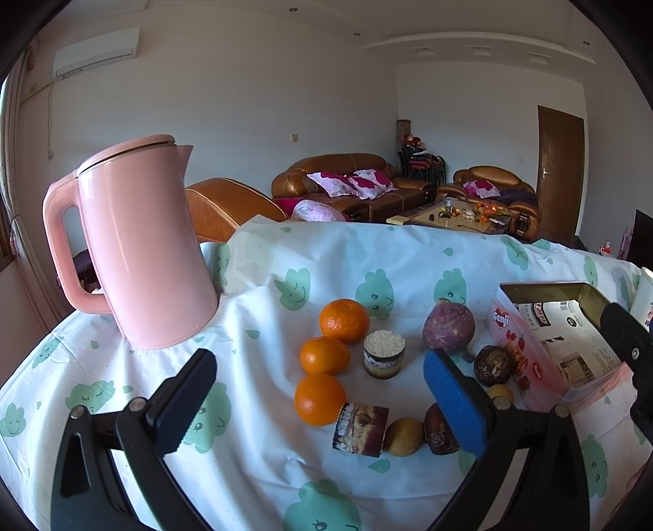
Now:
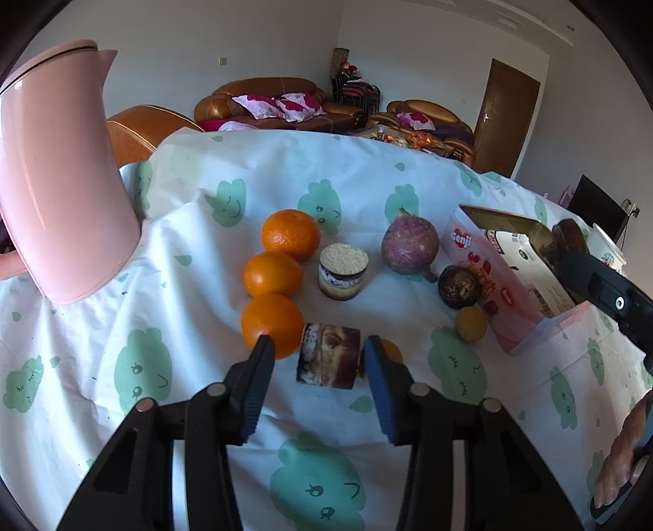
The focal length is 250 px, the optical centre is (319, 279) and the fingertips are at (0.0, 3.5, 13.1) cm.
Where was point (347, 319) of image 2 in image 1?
[383, 397]
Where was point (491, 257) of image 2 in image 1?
[525, 334]
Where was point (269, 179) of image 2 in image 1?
[330, 269]
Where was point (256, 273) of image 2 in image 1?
[309, 354]
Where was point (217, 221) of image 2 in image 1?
[283, 305]
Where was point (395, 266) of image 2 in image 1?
[432, 348]
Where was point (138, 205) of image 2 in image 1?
[217, 280]
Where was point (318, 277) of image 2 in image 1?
[363, 358]
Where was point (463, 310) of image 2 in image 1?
[492, 388]
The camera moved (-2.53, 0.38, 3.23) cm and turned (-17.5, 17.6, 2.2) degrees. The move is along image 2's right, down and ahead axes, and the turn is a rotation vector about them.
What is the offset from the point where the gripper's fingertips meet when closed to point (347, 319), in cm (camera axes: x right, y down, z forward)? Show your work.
Same point in image 1: (383, 397)
Lens distortion: too large to triangulate
Depth by eye ≈ 16.7 cm
Right of the camera = (x - centre x) * depth / focal length = (347 - 319) * 16.7 / 250 = 1.9 cm
Down from the camera = (y - centre y) * depth / focal length = (319 - 279) * 16.7 / 250 = 2.7 cm
From the fingertips = (right, down, depth) - fingertips = (1.9, 2.7, 16.7) - (0.0, 3.5, 13.1) = (1.9, -0.8, 3.6) cm
Is that point where the fingertips would close? no
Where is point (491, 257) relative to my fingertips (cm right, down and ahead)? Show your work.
Same point in image 1: (525, 334)
Lens distortion: too large to triangulate
Depth by eye ≈ 17.4 cm
Right of the camera ≈ 14.6 cm
Down from the camera ≈ -1.9 cm
From the fingertips = (right, down, depth) - fingertips = (14.6, -1.9, 17.4) - (0.0, 3.5, 13.1) = (14.6, -5.4, 4.3) cm
Is that point where the fingertips would close? no
